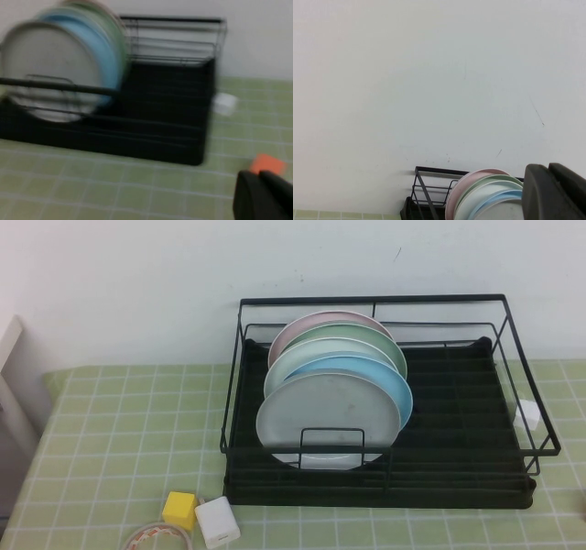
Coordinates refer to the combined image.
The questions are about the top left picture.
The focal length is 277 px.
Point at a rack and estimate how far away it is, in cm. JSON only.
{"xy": [169, 124], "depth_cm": 48.9}
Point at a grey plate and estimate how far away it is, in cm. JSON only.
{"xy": [45, 64], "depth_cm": 48.6}
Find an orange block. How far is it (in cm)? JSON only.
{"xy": [267, 163], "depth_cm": 40.3}
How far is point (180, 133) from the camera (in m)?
0.46
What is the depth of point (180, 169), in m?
0.42
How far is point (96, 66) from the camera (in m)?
0.46
